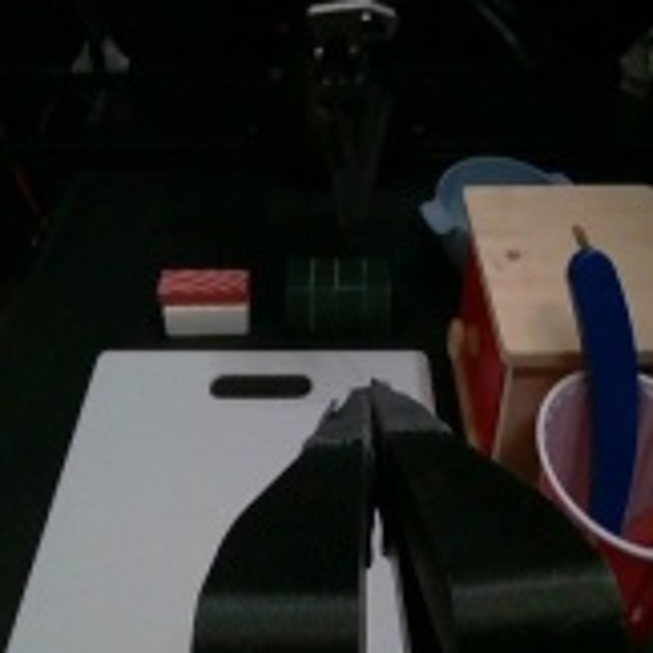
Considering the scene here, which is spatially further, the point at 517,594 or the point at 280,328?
the point at 280,328

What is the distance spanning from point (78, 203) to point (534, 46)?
2.138ft

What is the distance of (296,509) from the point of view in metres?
0.09

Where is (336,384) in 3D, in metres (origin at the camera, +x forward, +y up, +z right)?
(0.532, -0.037, 0.009)

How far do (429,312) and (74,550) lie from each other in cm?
33.6

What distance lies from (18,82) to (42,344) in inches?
20.19

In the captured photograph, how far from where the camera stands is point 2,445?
1.614 feet

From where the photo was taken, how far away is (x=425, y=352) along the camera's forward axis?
556 millimetres

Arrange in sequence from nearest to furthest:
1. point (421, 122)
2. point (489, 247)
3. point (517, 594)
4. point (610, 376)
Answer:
point (517, 594) < point (610, 376) < point (489, 247) < point (421, 122)

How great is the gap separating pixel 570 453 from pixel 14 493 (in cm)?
38.5

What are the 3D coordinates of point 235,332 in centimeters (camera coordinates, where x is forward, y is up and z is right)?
(57.7, -0.4, -8.2)

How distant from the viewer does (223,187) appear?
0.75m

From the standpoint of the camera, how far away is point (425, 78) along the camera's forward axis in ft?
3.06

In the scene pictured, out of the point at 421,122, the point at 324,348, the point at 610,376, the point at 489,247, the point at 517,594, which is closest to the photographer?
the point at 517,594

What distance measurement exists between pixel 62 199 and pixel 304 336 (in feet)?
1.13

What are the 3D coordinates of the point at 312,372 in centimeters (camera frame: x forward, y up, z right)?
(54.3, -3.0, -1.2)

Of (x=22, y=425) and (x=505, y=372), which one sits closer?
(x=505, y=372)

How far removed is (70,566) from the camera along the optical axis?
420mm

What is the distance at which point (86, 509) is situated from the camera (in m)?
0.45

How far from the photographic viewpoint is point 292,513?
0.09 m

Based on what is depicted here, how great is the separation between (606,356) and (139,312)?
1.362 feet

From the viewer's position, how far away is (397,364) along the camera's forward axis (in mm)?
546
